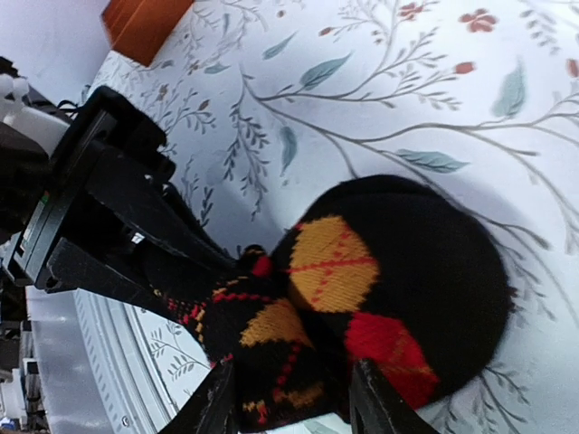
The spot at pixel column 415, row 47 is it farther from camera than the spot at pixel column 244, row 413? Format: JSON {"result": true}
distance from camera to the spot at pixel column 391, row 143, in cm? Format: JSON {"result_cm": 12.1}
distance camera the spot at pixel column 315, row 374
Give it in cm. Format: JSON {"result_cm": 8.7}
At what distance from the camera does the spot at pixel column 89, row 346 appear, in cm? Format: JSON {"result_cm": 25.9}
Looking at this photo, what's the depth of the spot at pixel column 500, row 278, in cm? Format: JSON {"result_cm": 8.4}
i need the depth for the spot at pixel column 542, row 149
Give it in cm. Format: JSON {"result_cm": 8.4}
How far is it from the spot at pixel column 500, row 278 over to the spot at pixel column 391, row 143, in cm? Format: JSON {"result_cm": 6.8}
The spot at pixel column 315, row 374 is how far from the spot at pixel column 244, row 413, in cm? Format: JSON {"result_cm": 2.5}
